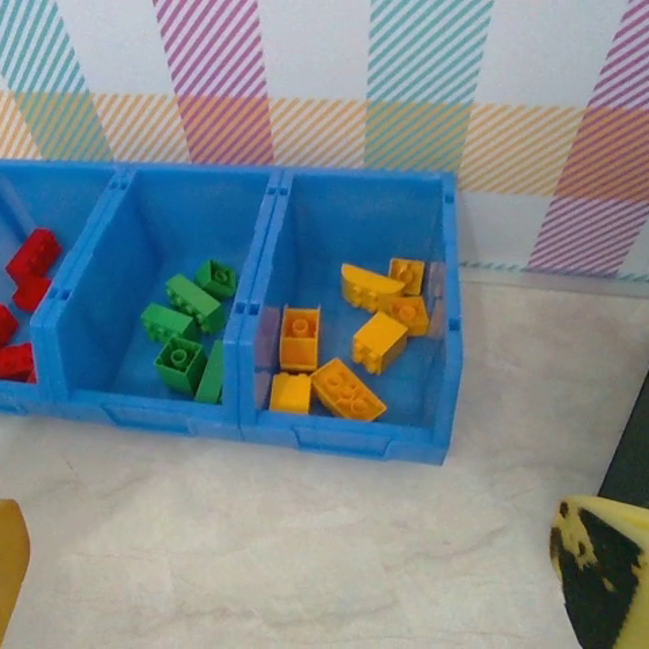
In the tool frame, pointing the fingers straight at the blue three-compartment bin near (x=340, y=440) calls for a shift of 42 mm to the right and 177 mm down.
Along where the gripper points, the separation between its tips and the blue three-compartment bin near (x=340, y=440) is 249 mm.
